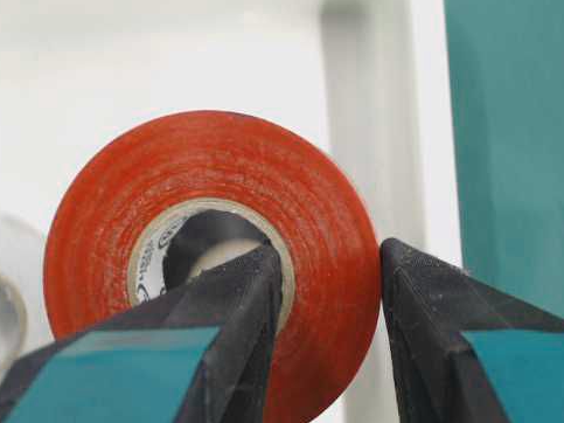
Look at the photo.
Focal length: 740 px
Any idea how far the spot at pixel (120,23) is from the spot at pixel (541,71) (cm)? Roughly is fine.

15 cm

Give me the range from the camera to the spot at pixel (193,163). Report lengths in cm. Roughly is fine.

16 cm

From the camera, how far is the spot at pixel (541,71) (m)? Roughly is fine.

0.25 m

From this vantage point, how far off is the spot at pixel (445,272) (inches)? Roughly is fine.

5 in

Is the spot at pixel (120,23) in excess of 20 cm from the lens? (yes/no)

yes

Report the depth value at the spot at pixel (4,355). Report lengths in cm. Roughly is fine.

25 cm

